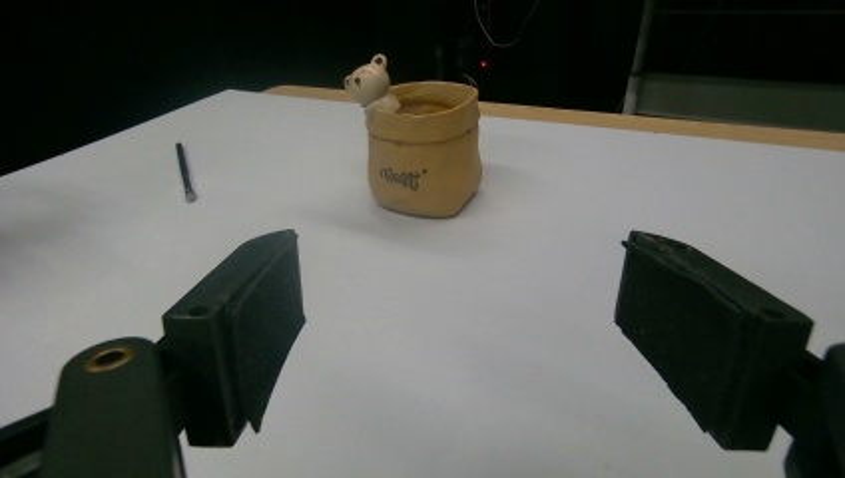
What's nearer the camera in this picture, the tan bear pot near (423, 136) or the pen near (180, 150)?
A. the pen
B. the tan bear pot
B.
Is the tan bear pot near (423, 136) small enough across to fit a 16 cm opening?
A. No
B. Yes
B.
At what distance from the camera does the small pale bear near (367, 82) appear?
A. 27.2 cm
B. 13.1 cm
A.
